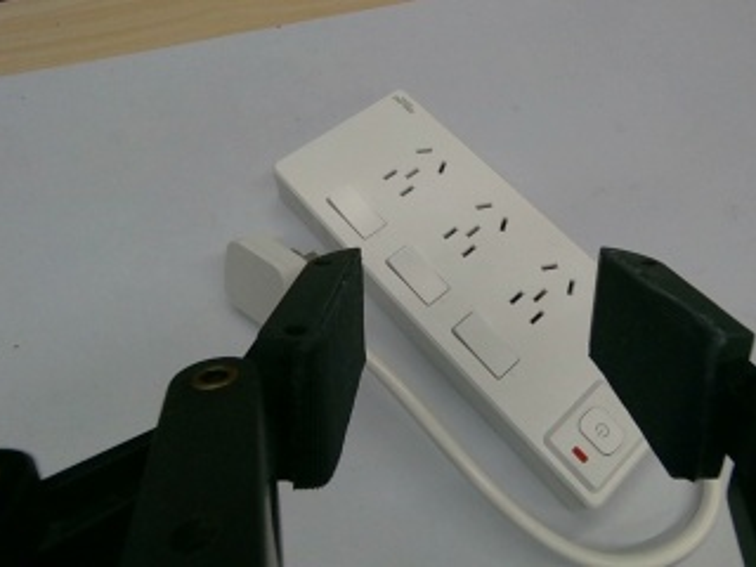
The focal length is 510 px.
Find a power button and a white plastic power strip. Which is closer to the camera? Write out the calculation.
Power button: pixel (601, 431), depth ≈ 20.8 cm
White plastic power strip: pixel (480, 275), depth ≈ 23.7 cm
Compare the depths: 20.8 < 23.7
Closer: power button
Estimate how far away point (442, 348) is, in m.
0.22
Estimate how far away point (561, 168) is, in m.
0.30
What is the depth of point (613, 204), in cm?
28.9
